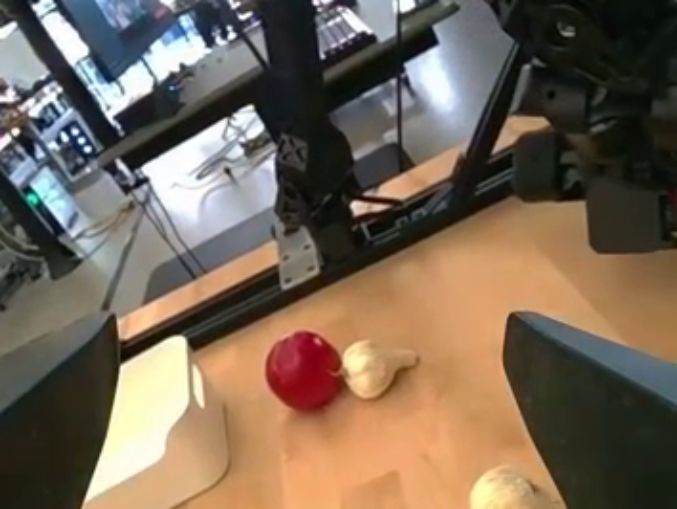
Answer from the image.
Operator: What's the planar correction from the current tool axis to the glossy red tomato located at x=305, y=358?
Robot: 23 millimetres right, then 230 millimetres down
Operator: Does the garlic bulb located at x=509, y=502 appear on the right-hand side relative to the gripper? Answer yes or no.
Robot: Yes
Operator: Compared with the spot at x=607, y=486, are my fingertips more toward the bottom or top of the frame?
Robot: Top
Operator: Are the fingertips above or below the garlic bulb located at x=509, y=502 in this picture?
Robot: Above
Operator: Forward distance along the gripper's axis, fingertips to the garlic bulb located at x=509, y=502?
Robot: 182 millimetres
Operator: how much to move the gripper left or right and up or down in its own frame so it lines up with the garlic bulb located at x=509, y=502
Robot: 128 millimetres right, then 206 millimetres down
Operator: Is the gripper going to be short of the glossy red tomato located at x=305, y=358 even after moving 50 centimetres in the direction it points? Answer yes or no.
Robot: No
